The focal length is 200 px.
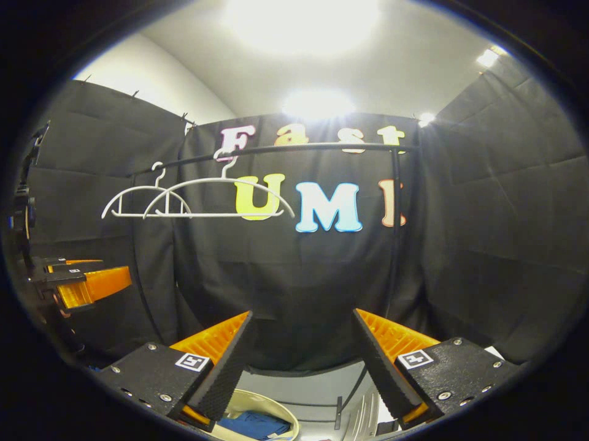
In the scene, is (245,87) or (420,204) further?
(245,87)

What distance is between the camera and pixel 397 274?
90.0 centimetres

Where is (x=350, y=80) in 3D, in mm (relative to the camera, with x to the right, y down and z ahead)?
(714, -2135, 1908)

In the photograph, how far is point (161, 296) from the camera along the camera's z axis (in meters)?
0.88

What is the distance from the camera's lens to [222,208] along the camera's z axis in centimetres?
113.1

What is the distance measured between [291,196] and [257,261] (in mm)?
434

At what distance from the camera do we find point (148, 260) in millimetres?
870

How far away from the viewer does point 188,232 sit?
1.08 m

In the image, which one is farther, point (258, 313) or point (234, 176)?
point (234, 176)

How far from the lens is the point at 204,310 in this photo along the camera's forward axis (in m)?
0.97

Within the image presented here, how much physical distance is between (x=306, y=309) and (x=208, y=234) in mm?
708

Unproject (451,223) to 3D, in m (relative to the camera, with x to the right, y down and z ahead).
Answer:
(0.667, 0.008, 0.642)

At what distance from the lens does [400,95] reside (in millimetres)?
2006

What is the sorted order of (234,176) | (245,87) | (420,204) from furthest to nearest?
(245,87) > (234,176) > (420,204)

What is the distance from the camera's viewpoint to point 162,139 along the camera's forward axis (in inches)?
42.99

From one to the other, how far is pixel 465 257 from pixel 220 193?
132.6cm

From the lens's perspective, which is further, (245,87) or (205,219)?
(245,87)

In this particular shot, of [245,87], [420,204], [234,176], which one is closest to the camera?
[420,204]

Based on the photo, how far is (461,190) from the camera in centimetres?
59.8

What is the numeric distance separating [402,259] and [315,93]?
107.37 inches

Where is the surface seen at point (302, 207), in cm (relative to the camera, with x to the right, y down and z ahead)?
(4.3, -7.8, 102.8)

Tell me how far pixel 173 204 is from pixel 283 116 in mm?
1044

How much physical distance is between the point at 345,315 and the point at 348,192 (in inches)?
29.51
